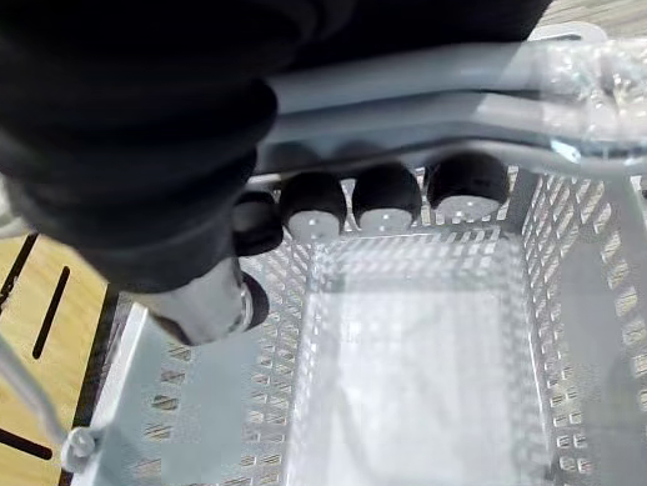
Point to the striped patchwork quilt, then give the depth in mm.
Striped patchwork quilt not visible

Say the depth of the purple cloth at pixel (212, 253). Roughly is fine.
No purple cloth visible

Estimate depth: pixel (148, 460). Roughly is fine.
196 millimeters

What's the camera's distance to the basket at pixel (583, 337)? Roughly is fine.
218 millimeters

